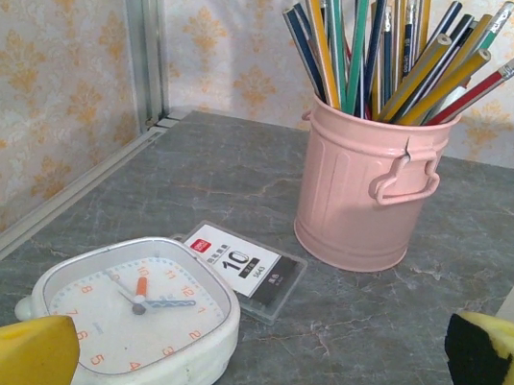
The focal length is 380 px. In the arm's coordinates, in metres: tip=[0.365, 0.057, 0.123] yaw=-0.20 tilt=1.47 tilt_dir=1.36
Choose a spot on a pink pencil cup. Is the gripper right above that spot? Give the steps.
Pink pencil cup: at (368, 195)
Spot straight below the gripper: below the image
Error right in the image ≈ 0.073 m
Error up in the image ≈ 0.142 m
Image right, in the arm's axes = (cos(yaw), sin(yaw)) = (cos(-0.20), sin(-0.20)) = (0.980, -0.199)
Image up, in the arm's axes = (-sin(yaw), cos(yaw)) = (0.199, 0.980)
Move = error right * image right + error up * image up = 0.073 * (0.980, -0.199) + 0.142 * (0.199, 0.980) = (0.100, 0.125) m
Target = tip + move = (0.365, 0.057) + (0.100, 0.125) = (0.465, 0.182) m
Distance to move = sqrt(0.100^2 + 0.125^2) = 0.160 m
Lined up (within 0.02 m)? 0.160 >= 0.02, so no
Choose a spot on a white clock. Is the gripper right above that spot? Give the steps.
White clock: at (134, 324)
Spot straight below the gripper: below the image
Error right in the image ≈ -0.054 m
Error up in the image ≈ 0.060 m
Image right, in the arm's axes = (cos(yaw), sin(yaw)) = (cos(-0.20), sin(-0.20)) = (0.980, -0.199)
Image up, in the arm's axes = (-sin(yaw), cos(yaw)) = (0.199, 0.980)
Move = error right * image right + error up * image up = -0.054 * (0.980, -0.199) + 0.060 * (0.199, 0.980) = (-0.041, 0.070) m
Target = tip + move = (0.365, 0.057) + (-0.041, 0.070) = (0.324, 0.127) m
Distance to move = sqrt((-0.041)^2 + 0.070^2) = 0.081 m
Lined up (within 0.02 m)? 0.081 >= 0.02, so no
